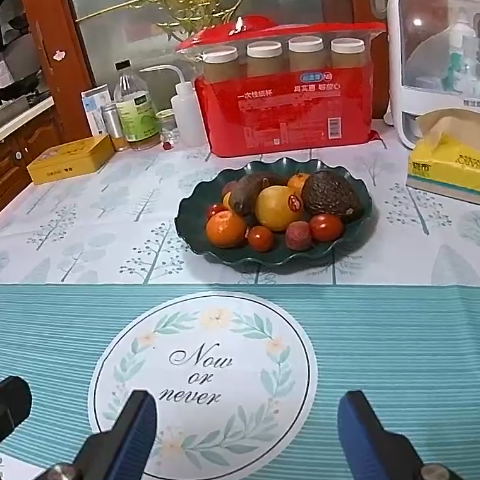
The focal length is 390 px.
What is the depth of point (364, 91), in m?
0.544
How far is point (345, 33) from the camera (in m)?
0.485
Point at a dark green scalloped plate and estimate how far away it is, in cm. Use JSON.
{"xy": [190, 223], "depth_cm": 47.1}
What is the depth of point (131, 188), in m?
0.621
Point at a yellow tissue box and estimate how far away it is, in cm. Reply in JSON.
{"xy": [81, 157], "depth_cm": 69.8}
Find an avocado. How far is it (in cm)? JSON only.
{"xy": [327, 191], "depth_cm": 41.1}
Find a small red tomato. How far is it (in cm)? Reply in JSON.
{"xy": [327, 228], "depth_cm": 40.5}
